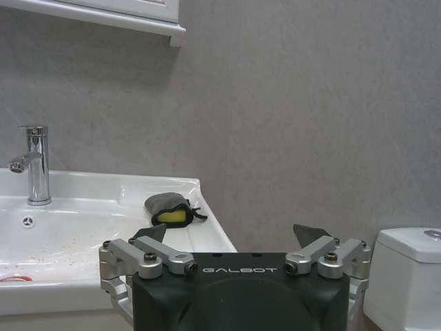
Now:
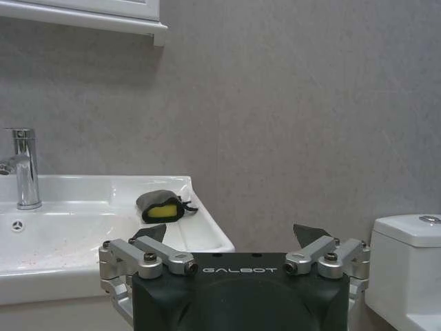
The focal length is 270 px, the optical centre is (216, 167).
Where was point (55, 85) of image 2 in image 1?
[69, 82]
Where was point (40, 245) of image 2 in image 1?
[49, 242]
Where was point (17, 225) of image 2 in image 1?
[27, 221]
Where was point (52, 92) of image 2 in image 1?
[65, 89]
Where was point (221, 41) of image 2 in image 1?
[238, 44]
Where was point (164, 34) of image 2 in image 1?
[182, 35]
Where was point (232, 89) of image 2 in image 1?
[246, 94]
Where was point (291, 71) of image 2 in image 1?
[306, 78]
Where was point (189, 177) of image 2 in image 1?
[197, 180]
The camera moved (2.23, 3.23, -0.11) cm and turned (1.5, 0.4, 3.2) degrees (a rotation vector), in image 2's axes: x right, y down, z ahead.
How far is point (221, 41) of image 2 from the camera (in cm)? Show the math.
Same point in image 1: (238, 44)
Lens distortion: small
Without the rotation = (238, 44) rotated by (-1.5, -0.4, -3.2) degrees = (229, 52)
Disparity in y = 52 - 41 = 11 px
Pixels from centre = 52 - 167 = -115 px
Depth = (focal length × move down - pixels from centre × move ahead) / disparity = (270 × 3.23 - (-115) × (-0.11)) / 11 = (872.1 - 12.65) / 11 = 859.45 / 11 = 78.1 cm
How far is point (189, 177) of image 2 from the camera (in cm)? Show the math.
Same point in image 1: (197, 180)
Lens distortion: small
Without the rotation = (197, 180) rotated by (-1.5, -0.4, -3.2) degrees = (196, 188)
Disparity in y = 188 - 177 = 11 px
Pixels from centre = 188 - 167 = 21 px
Depth = (focal length × move down - pixels from centre × move ahead) / disparity = (270 × 3.23 - 21 × (-0.11)) / 11 = (872.1 - (-2.31)) / 11 = 874.41 / 11 = 79.5 cm
